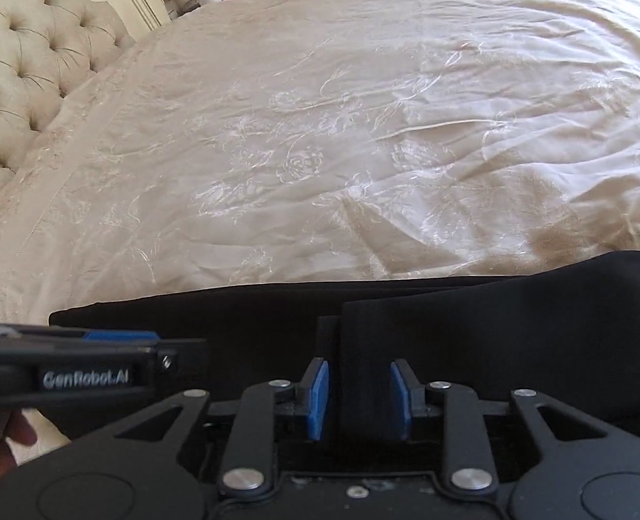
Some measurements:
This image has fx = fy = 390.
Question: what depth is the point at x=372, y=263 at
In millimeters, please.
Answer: The depth is 285 millimeters.

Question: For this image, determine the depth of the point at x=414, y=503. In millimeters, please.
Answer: Around 49 millimeters.

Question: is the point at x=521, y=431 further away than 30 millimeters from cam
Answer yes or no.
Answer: yes

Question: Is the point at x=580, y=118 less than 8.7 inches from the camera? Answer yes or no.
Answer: no

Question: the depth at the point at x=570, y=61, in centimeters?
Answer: Looks like 32.4 centimeters.

